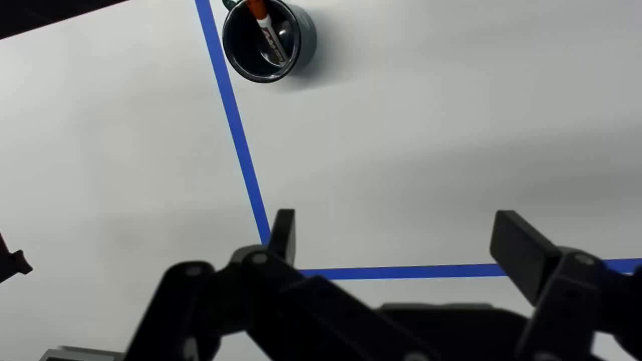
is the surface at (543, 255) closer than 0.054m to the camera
No.
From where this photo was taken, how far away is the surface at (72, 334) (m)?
0.919
